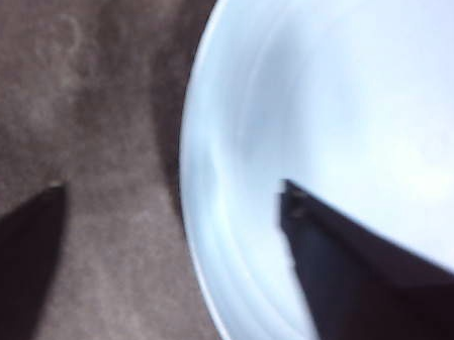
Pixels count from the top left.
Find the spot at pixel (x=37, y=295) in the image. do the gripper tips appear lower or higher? Higher
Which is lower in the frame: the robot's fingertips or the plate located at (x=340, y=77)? The robot's fingertips
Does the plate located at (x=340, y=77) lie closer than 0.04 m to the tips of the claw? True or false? False
